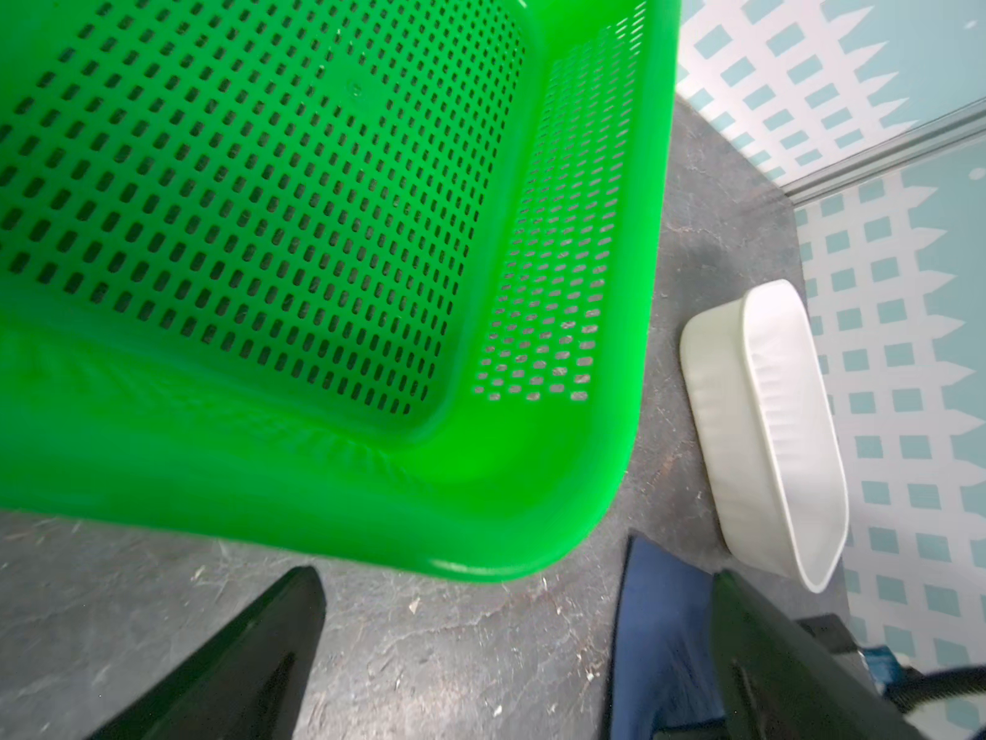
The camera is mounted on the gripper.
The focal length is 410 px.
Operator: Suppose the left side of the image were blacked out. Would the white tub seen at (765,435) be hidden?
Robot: No.
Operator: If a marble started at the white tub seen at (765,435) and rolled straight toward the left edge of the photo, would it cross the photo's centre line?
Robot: Yes.
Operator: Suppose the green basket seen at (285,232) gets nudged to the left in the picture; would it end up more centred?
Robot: No.
